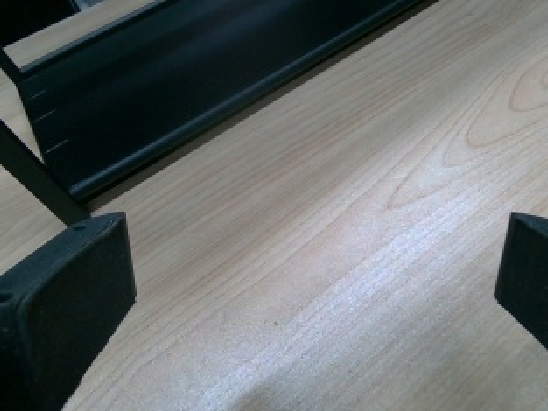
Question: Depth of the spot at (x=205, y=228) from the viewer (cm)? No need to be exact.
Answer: 22 cm.

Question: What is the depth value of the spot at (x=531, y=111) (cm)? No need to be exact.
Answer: 22 cm.

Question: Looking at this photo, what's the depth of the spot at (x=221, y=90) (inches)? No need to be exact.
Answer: 11 in.

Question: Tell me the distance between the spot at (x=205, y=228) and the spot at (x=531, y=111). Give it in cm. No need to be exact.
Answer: 20 cm.

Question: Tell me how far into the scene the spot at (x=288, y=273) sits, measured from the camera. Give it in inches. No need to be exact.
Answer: 7 in.

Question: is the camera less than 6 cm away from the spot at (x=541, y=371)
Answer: No.

